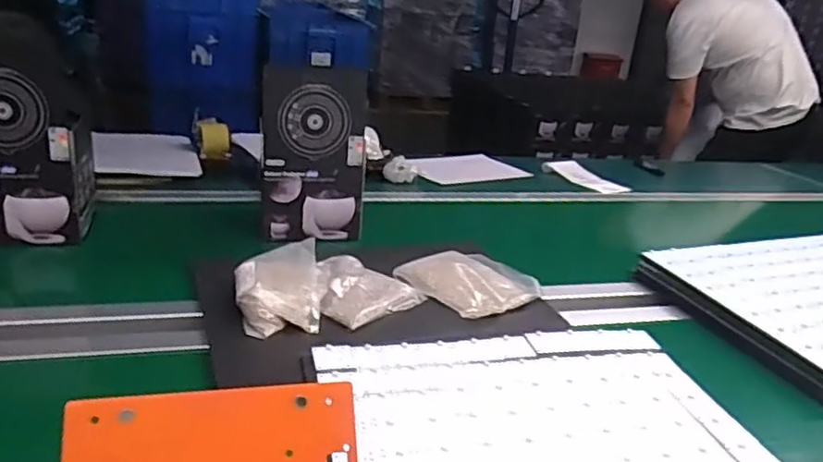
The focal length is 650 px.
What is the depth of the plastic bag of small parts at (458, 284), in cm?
98.2
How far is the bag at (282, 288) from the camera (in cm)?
89.8
